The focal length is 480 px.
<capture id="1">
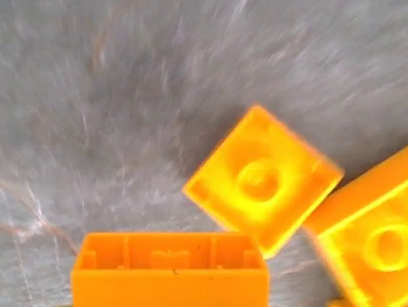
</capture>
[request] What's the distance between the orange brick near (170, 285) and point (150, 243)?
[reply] 1.0 centimeters.
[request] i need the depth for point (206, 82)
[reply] 14.5 centimeters.
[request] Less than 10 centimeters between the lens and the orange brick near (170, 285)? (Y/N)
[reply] Y.
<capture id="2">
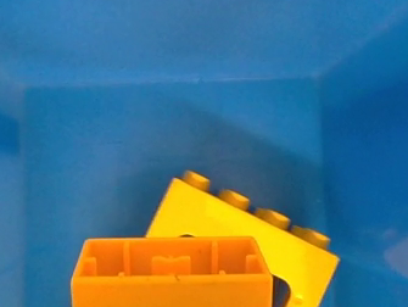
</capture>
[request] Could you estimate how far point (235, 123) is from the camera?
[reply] 20.0 centimeters.
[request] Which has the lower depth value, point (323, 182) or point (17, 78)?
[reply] Point (17, 78).
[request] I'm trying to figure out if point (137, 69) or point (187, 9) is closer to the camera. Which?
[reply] Point (187, 9).
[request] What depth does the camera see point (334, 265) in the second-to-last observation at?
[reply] 13.6 centimeters.
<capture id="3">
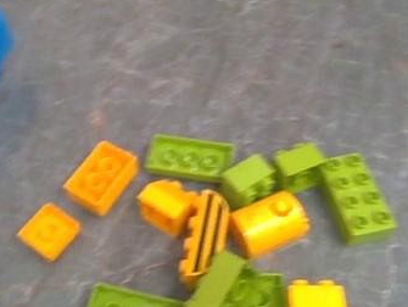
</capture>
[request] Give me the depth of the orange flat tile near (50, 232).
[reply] 33.8 centimeters.
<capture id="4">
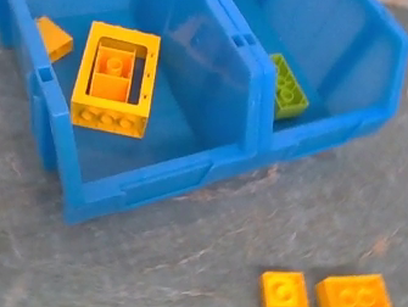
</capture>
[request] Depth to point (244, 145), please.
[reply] 36.9 centimeters.
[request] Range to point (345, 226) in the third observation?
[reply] 34.0 centimeters.
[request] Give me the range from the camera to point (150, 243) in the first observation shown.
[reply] 8.8 centimeters.
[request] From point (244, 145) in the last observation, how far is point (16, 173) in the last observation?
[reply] 18.0 centimeters.
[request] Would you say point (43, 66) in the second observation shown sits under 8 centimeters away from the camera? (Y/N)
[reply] N.
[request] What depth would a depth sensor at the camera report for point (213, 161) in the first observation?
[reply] 13.7 centimeters.
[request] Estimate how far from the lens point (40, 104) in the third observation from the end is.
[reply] 19.1 centimeters.
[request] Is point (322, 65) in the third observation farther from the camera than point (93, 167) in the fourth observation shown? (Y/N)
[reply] Y.
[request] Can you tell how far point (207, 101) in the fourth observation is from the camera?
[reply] 40.1 centimeters.
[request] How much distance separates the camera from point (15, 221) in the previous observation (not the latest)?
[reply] 35.3 centimeters.
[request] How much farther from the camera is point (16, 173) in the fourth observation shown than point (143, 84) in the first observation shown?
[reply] 22.7 centimeters.
